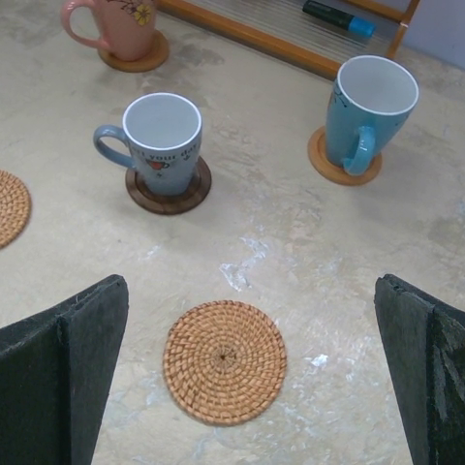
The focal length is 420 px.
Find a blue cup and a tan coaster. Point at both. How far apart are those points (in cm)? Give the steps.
Blue cup: at (375, 97), depth: about 44.3 cm
Tan coaster: at (223, 357), depth: about 36.5 cm
Gap in the image plane: about 29.6 cm
Depth gap = 44.3 - 36.5 = 7.8 cm
Straight-line distance = sqrt(gap in the image plane^2 + depth gap^2) = sqrt(29.6^2 + 7.8^2) = 30.6 cm
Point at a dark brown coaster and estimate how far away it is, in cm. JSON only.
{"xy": [164, 205], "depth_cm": 42.9}
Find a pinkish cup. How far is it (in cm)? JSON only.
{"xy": [126, 23], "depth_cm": 46.8}
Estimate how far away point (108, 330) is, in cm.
12.9
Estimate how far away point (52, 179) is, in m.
0.43
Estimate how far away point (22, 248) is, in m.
0.40
